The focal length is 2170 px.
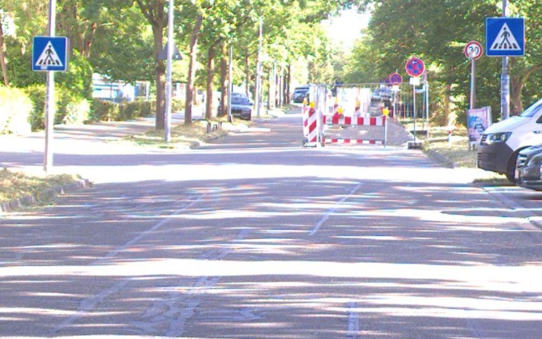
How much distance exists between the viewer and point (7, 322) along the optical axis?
15.0 metres

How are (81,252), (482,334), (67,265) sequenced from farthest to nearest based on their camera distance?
(81,252), (67,265), (482,334)

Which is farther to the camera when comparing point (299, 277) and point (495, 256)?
point (495, 256)

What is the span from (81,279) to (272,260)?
273 cm

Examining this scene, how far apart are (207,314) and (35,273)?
175 inches

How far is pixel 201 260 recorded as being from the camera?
20942mm

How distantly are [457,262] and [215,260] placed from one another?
2.33 m

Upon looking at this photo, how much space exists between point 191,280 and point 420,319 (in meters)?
3.98

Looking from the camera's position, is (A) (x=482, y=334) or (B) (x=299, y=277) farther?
(B) (x=299, y=277)

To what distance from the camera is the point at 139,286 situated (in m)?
18.1

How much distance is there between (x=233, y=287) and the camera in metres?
17.8

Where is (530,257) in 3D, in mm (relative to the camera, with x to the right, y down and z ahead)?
(2582, 868, 21513)

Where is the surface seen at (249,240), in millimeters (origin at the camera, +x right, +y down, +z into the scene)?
(-232, 766, 23659)

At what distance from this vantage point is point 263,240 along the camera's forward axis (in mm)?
23553

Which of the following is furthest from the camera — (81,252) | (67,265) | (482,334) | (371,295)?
(81,252)

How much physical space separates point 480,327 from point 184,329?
1997 mm

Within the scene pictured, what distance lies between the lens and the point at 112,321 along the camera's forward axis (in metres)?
15.1

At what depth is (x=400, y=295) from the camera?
55.7 ft

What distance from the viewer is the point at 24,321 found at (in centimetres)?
1522

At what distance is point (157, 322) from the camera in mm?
15111

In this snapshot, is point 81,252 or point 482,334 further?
point 81,252

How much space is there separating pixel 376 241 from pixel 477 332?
29.7ft

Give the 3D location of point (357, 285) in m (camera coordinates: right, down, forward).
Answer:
(0.71, 0.95, 17.91)
